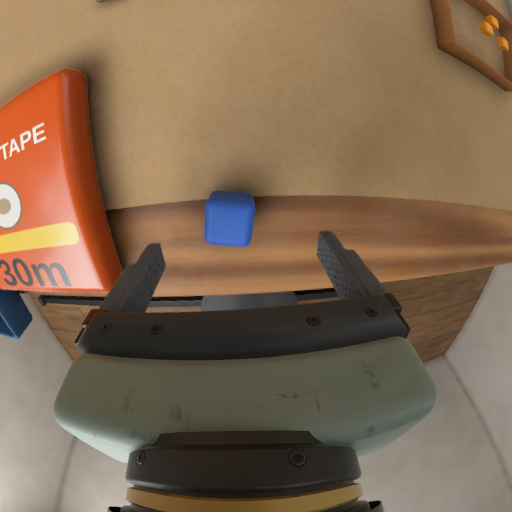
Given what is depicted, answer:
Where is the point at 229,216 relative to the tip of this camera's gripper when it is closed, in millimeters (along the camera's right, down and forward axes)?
(-6, -22, -6)

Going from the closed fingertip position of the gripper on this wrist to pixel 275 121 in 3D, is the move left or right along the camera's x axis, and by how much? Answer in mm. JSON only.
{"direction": "right", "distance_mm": 26}

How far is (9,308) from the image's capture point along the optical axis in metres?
0.195

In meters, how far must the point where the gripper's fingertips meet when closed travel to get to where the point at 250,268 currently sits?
0.060

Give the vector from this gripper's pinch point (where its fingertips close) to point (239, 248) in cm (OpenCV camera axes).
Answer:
(-0.3, -0.2, 4.6)

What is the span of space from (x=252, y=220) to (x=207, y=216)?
31mm

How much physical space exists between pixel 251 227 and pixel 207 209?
0.109 ft

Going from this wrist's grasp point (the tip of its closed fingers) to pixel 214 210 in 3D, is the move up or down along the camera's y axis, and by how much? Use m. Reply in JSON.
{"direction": "up", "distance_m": 0.025}

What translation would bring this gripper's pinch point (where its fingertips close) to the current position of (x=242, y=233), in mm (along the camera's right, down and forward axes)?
(2, -11, 1)

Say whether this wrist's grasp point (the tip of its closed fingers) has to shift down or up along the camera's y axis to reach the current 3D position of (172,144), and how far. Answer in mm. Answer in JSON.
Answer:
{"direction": "up", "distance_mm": 79}

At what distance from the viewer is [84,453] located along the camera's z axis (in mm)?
1098

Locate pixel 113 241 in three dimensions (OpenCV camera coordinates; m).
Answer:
(-0.136, -0.014, 0.197)

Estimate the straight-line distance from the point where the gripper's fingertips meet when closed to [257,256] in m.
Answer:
0.053

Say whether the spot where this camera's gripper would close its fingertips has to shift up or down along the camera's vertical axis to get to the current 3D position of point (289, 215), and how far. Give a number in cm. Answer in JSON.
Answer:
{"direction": "up", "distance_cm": 2.9}

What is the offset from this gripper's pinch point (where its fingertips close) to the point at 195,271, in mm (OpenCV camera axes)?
(-46, 20, 55)

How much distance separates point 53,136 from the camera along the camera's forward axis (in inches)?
4.36

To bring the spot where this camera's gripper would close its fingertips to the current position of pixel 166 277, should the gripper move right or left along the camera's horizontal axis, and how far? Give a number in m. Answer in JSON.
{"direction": "left", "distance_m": 0.076}

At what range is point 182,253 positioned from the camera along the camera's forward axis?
0.208m

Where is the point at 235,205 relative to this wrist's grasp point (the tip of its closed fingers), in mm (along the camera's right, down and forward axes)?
(-2, -29, -9)

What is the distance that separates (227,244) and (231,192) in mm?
40
